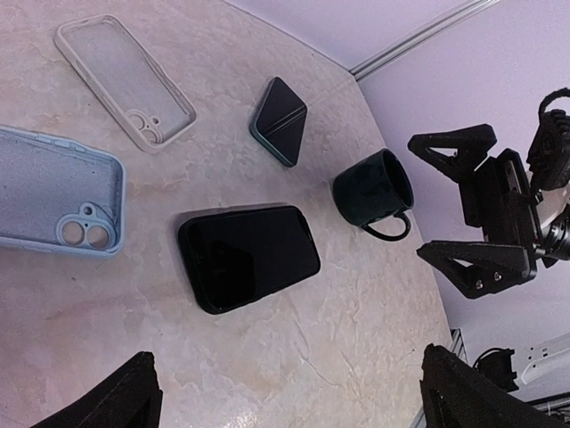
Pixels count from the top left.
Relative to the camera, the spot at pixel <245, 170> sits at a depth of 0.31 meters.
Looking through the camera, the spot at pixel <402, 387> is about 0.39 meters away.
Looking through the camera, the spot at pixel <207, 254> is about 0.23 meters away.
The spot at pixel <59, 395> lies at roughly 0.12 meters from the camera.
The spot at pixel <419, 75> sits 0.72 meters from the camera.
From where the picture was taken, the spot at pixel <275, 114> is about 0.38 meters away.
